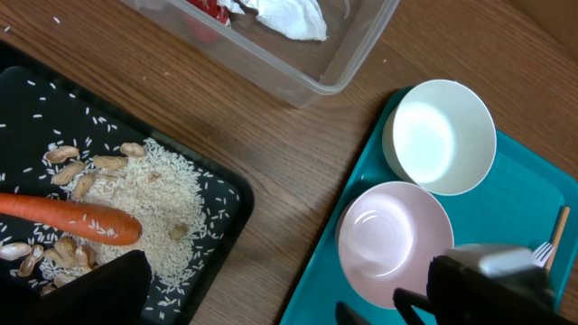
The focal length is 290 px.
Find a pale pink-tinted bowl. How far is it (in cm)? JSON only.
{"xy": [394, 233], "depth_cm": 32.4}
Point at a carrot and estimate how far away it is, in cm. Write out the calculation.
Location: (60, 215)
Edge pixels: (66, 230), (73, 202)
Size in pixels = sqrt((73 - 66)**2 + (230 - 202)**2) = 29 px
Actual size ~ 2.4 cm
Distance from the camera = focal length * actual size / size in pixels = 290 * 2.4 / 29 = 24.0 cm
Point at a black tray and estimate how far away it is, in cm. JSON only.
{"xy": [27, 131], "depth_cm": 26.6}
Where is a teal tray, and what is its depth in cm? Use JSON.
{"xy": [504, 213], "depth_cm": 36.3}
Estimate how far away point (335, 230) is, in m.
0.31
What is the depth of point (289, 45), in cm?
32.5
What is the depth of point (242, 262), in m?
0.30
